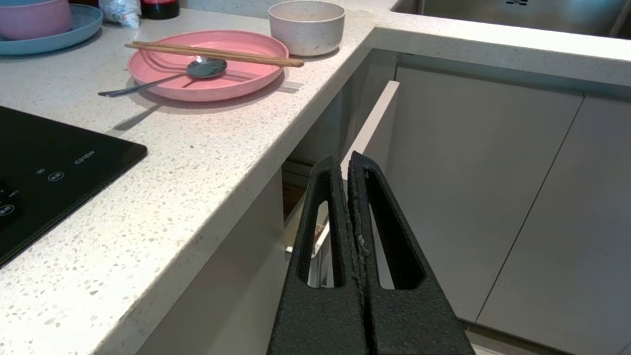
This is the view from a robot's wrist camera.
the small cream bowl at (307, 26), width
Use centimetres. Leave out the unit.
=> 10.6
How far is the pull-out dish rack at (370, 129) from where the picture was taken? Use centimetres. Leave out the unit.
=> 58.3
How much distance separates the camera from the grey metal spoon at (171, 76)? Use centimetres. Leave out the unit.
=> 49.2
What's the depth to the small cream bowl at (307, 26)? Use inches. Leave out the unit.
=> 21.7
